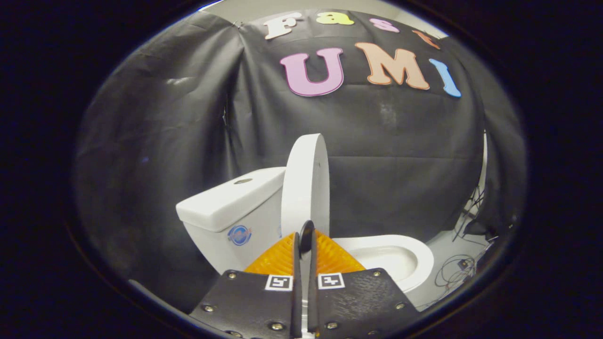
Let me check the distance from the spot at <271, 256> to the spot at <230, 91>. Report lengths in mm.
821 mm
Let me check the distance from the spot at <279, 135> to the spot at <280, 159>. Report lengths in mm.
144 mm
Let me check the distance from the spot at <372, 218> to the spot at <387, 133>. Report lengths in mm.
515 mm
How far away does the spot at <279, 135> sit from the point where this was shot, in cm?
75.1 cm
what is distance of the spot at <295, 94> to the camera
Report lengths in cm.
68.9 cm
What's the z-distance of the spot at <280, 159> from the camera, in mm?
775 mm
